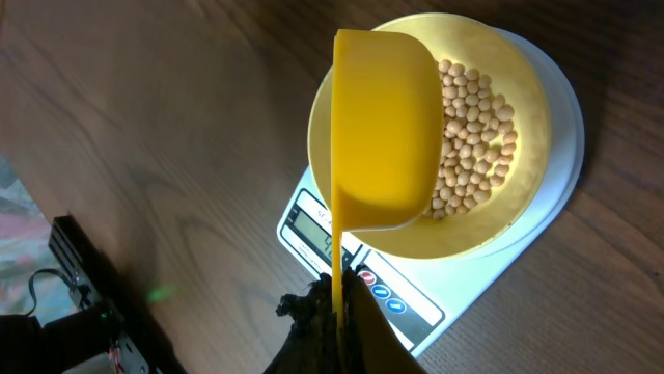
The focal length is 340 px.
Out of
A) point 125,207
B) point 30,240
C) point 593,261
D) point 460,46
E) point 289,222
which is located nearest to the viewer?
point 460,46

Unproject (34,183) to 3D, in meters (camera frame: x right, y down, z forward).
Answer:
(-0.526, -0.003, 0.597)

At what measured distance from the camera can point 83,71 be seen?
0.47m

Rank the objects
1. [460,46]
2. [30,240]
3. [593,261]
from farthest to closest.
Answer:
1. [30,240]
2. [593,261]
3. [460,46]

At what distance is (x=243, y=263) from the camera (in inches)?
13.61

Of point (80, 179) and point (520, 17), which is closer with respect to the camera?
point (520, 17)

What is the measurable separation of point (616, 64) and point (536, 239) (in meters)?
0.11

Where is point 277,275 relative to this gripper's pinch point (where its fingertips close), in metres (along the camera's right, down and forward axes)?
(-0.049, 0.052, 0.228)

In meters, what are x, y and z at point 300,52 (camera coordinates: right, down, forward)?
(-0.024, -0.113, 0.288)

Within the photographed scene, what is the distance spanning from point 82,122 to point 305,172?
1.368ft

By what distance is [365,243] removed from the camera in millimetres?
180

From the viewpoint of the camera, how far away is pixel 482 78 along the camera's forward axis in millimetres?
175

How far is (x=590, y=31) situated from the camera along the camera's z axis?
0.19 m

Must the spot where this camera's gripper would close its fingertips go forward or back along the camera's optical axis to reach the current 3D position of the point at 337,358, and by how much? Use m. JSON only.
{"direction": "back", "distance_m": 0.034}

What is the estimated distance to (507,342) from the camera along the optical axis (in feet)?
0.74

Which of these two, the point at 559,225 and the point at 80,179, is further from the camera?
the point at 80,179

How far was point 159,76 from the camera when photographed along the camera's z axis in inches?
15.30

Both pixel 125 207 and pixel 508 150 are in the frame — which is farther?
pixel 125 207

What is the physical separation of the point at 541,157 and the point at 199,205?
13.00 inches

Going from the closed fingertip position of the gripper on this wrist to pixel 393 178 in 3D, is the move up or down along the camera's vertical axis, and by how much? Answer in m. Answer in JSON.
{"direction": "up", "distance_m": 0.037}

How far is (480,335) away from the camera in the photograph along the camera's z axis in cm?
23.3

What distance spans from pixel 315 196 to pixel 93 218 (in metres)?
0.41

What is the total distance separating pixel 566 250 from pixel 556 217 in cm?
2.1

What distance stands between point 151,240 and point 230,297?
0.14 metres

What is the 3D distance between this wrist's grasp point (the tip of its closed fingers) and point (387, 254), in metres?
0.09

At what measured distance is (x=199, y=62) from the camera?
0.35m

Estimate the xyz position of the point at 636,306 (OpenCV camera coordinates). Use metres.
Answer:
(0.174, 0.069, 0.189)
